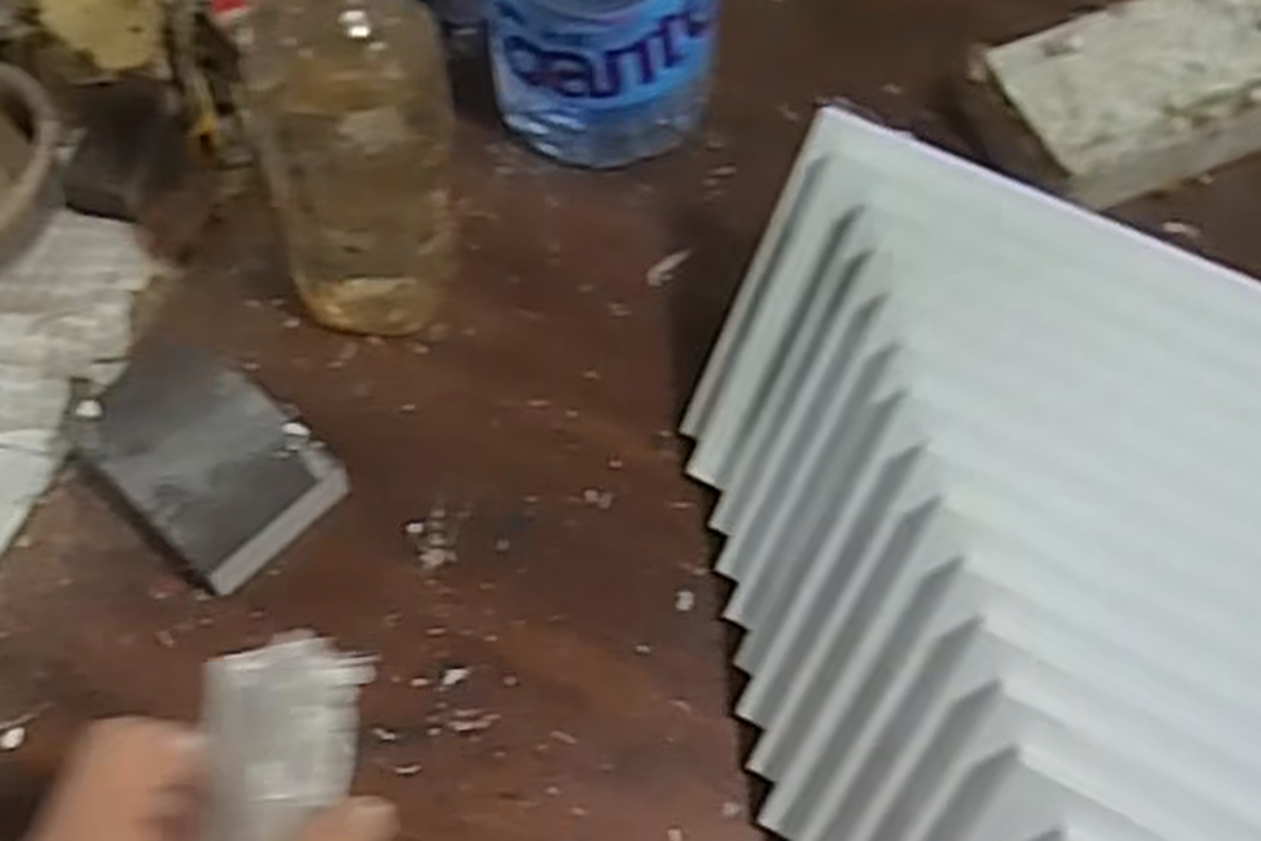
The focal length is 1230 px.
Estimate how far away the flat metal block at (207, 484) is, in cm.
51.7
